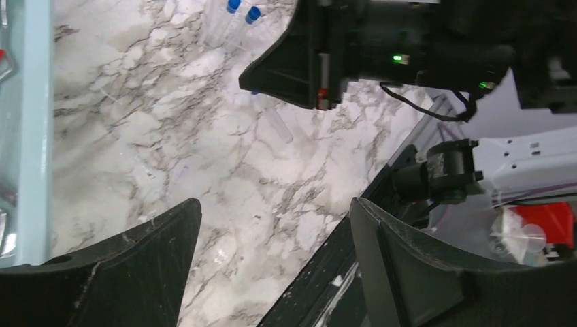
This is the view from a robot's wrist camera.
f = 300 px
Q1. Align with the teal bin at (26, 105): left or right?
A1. Left.

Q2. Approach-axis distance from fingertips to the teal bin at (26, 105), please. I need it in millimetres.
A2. ~42 millimetres.

